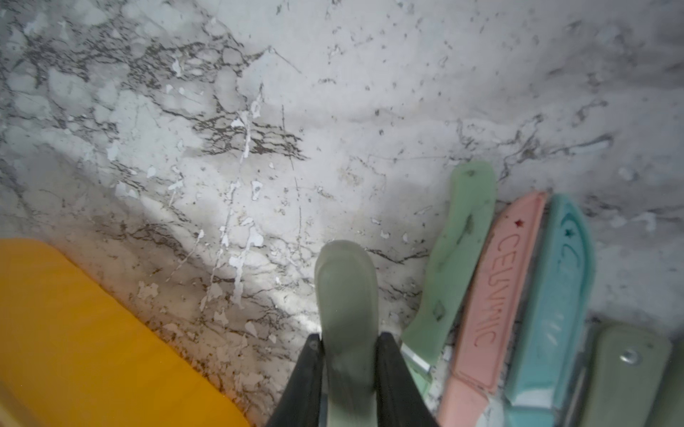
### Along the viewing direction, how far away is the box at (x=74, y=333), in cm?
11.5 cm

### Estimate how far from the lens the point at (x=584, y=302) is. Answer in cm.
9.8 cm

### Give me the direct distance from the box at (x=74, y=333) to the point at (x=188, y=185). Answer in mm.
83 mm

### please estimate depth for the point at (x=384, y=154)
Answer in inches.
4.6 in

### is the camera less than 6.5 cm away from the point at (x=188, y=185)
no

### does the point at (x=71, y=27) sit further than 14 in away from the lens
no

